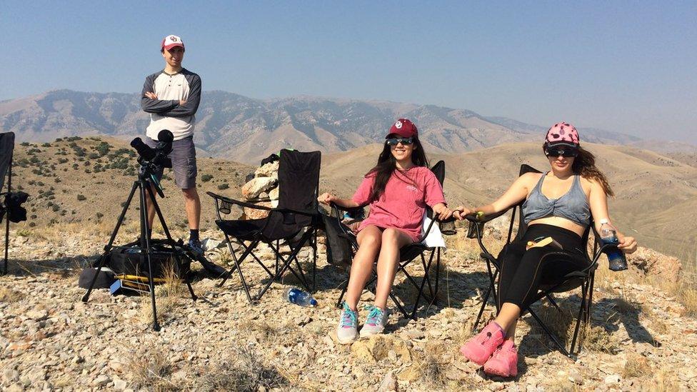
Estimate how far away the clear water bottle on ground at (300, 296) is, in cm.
395.1
